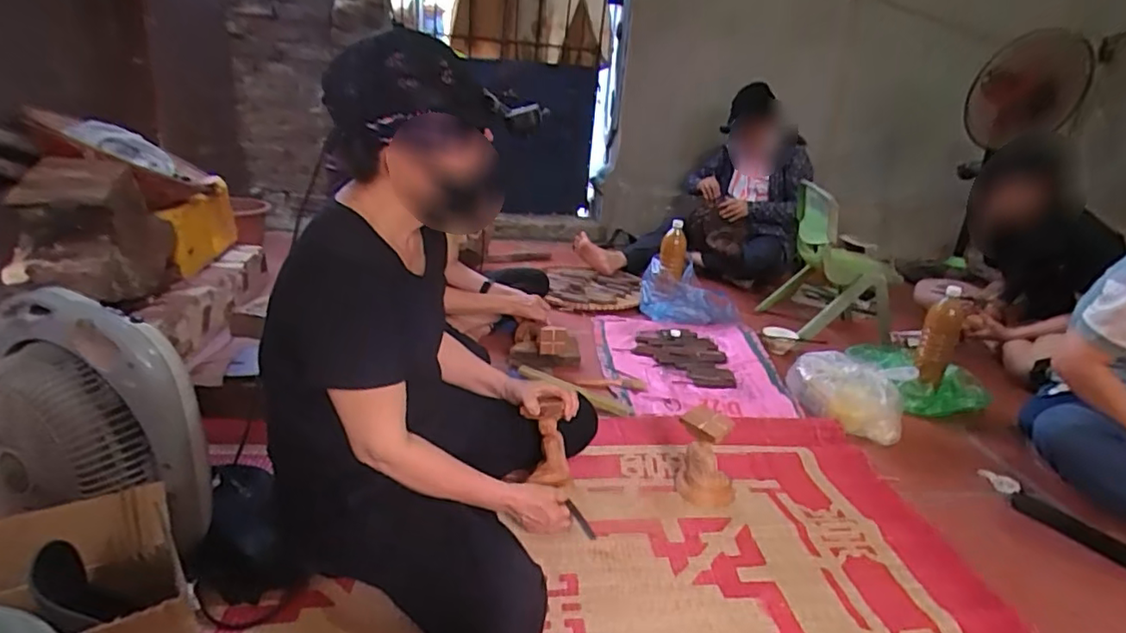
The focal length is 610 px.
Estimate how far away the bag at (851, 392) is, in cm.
155.6
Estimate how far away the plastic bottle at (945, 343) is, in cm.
166.0
